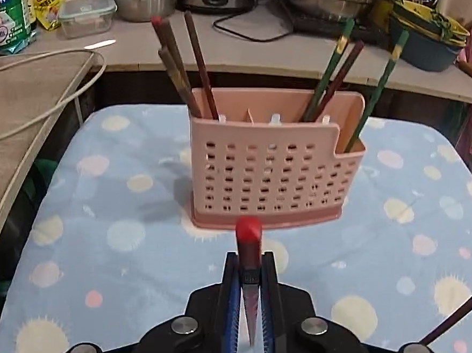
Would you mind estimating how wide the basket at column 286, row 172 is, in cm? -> Approximately 17.7 centimetres
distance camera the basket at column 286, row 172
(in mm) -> Approximately 329 millimetres
